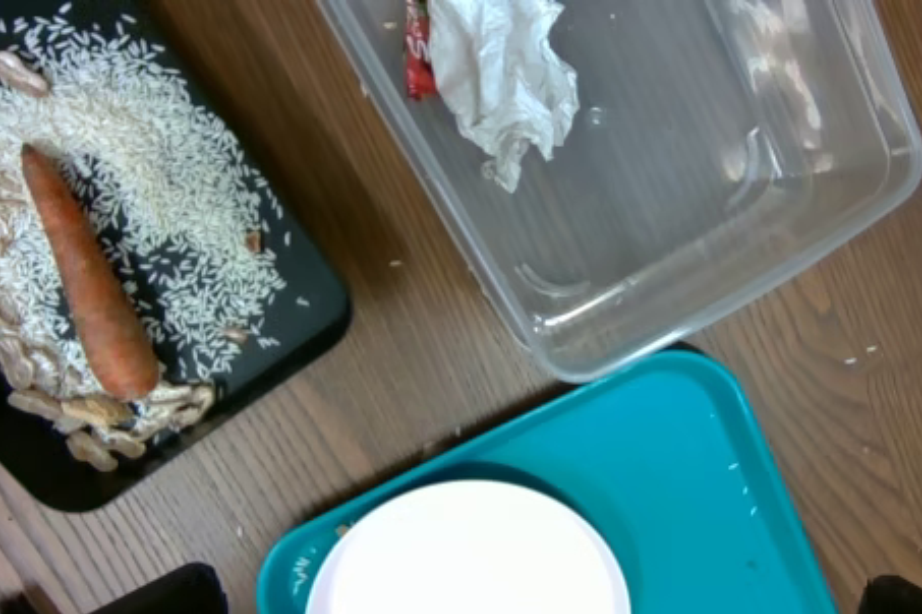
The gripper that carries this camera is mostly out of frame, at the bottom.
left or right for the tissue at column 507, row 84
Left

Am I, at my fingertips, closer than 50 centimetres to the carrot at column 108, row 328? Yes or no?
Yes

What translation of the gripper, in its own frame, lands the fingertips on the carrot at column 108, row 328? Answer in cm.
Left 21 centimetres, down 5 centimetres and forward 22 centimetres

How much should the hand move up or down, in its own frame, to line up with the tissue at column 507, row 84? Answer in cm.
Up 6 centimetres

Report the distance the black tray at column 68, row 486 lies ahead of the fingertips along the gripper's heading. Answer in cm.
About 20 centimetres

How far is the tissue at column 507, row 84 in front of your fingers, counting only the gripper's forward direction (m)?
About 0.25 metres

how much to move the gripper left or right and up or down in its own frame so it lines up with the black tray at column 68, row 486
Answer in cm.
Left 24 centimetres and down 13 centimetres

